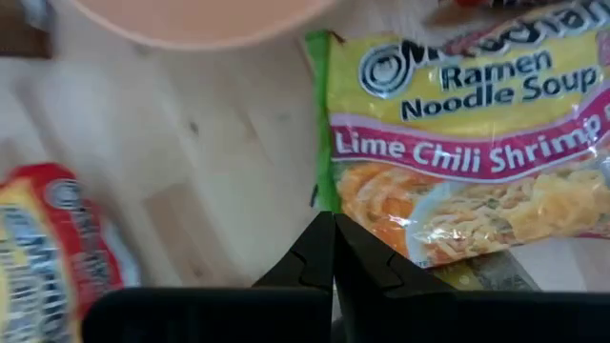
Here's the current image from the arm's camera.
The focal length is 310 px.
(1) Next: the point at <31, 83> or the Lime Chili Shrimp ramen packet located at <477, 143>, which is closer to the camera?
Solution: Lime Chili Shrimp ramen packet located at <477, 143>
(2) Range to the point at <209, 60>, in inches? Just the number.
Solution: 7.0
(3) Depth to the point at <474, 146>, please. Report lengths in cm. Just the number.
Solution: 12.0
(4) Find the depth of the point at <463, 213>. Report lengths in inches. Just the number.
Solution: 5.0
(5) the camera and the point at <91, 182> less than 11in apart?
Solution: yes
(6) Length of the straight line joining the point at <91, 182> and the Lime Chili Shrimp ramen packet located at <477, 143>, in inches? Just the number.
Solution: 8.8
